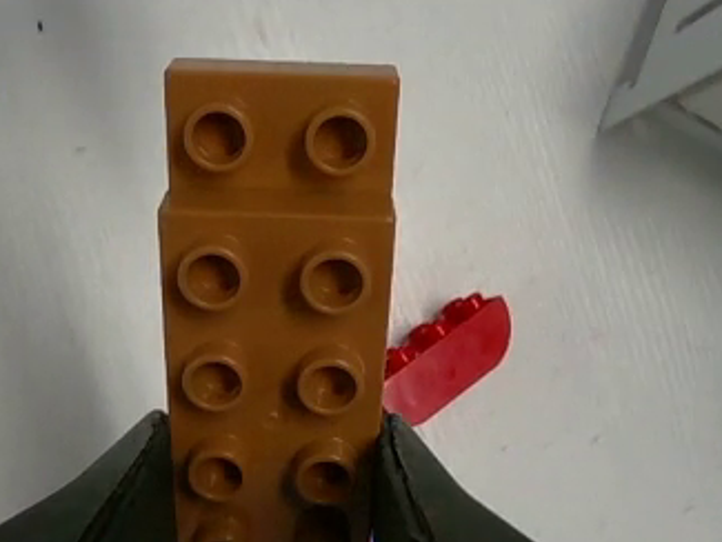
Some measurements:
Input: Looking at this photo, what's the depth of point 418,274? (Unit: metres) Roughly is fine.
Output: Roughly 0.33 metres.
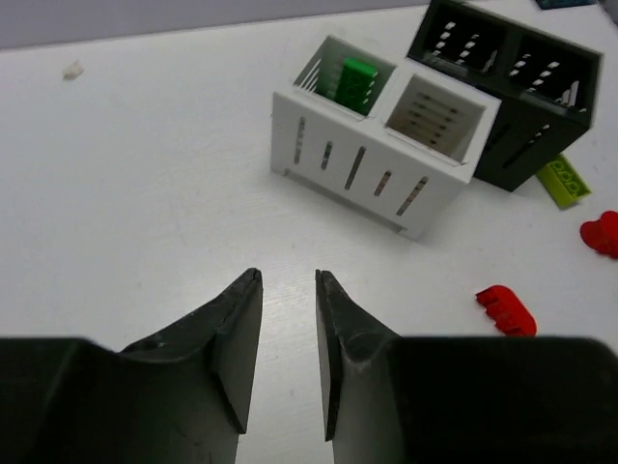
Input: Looking at this photo, what's the depth of point 288,345? (Unit: metres) Roughly is fine.
Output: Roughly 0.38 metres.
